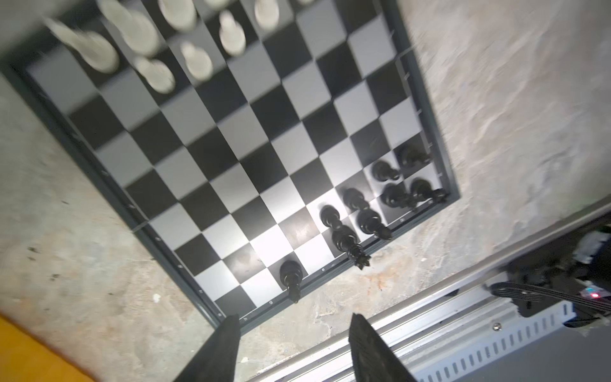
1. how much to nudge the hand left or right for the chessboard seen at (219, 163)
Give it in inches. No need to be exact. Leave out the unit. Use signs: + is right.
-2
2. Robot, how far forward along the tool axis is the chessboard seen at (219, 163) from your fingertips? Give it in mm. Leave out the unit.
96
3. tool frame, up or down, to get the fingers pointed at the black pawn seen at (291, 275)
down
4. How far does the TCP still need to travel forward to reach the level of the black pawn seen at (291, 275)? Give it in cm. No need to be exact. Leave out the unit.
8
